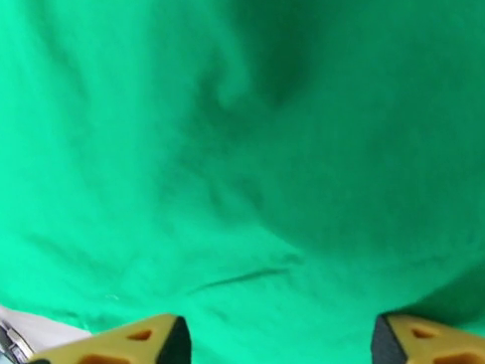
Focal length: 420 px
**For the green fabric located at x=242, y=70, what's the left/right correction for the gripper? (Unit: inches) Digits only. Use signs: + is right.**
-0.5

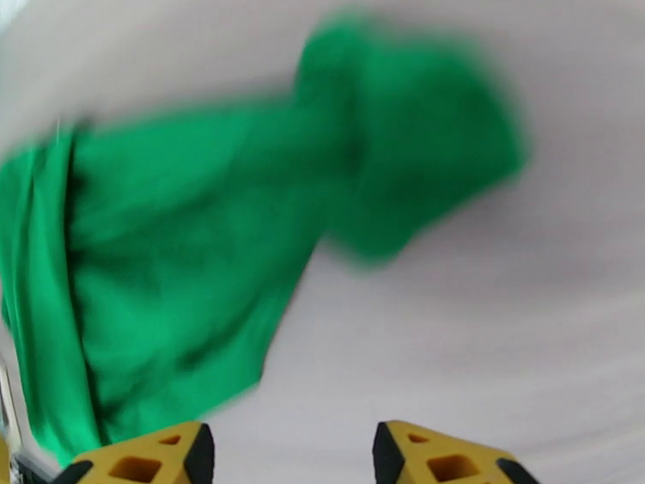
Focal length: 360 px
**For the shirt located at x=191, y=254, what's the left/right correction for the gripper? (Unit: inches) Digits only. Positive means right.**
-2.3

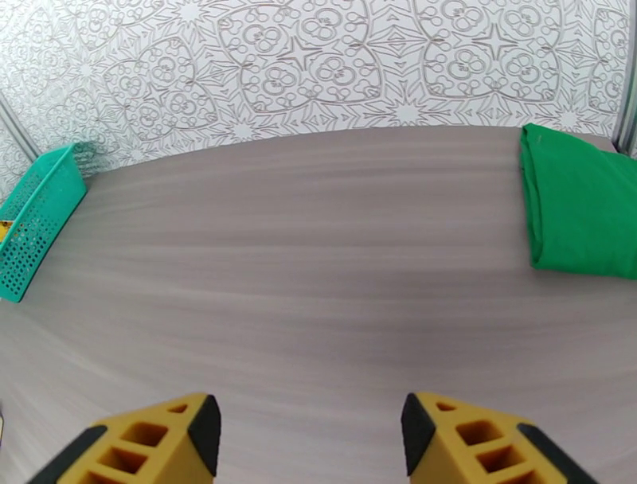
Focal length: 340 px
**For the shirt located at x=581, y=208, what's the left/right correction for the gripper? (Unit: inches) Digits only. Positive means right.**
8.8

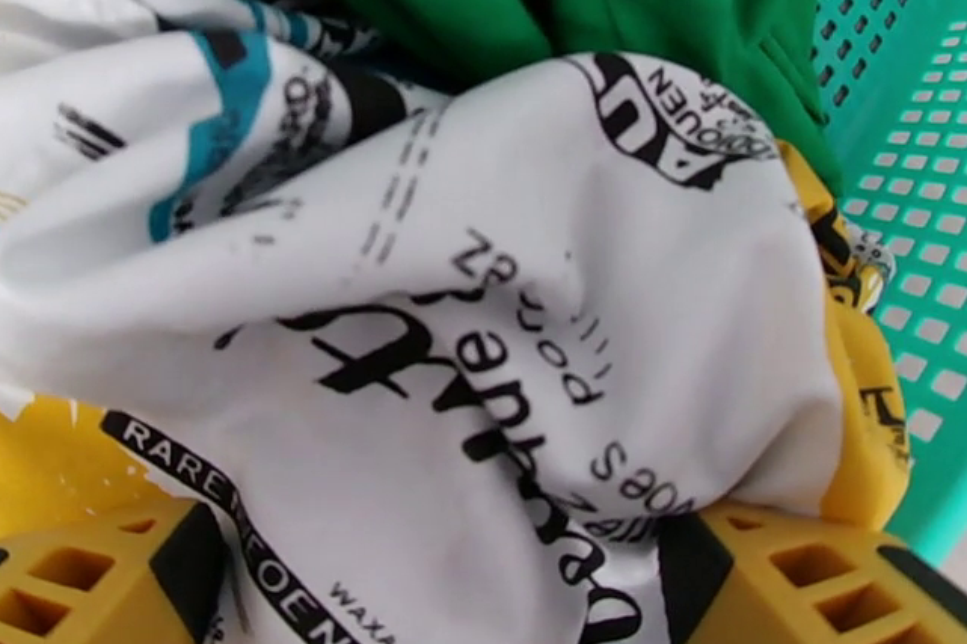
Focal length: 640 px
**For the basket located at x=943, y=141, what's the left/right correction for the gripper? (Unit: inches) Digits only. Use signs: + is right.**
6.3

